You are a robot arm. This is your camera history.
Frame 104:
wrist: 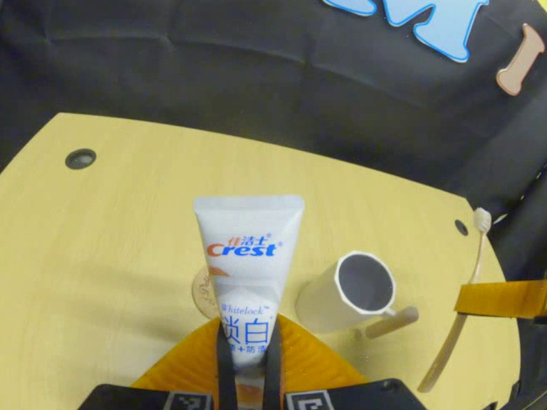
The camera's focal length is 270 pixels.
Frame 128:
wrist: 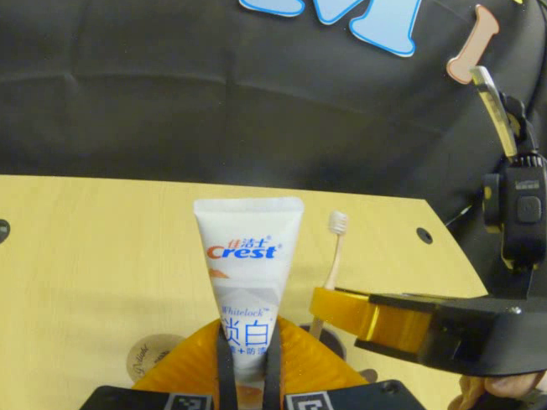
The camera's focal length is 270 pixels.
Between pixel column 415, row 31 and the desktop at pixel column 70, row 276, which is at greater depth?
Pixel column 415, row 31.
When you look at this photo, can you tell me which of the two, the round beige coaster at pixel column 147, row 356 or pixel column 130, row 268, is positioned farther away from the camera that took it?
Pixel column 130, row 268.
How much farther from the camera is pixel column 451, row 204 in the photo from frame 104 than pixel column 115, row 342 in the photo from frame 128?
0.443 m.
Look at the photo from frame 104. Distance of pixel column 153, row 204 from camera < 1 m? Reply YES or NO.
YES.
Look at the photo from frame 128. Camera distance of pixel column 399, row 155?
0.725 m.
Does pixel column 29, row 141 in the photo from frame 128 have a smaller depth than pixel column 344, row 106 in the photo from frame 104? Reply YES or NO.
YES.
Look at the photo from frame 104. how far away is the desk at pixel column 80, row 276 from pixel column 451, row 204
0.918 m.
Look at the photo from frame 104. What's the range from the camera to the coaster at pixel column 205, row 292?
0.327 m.
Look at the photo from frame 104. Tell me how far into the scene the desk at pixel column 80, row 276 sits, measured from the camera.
0.268 m.
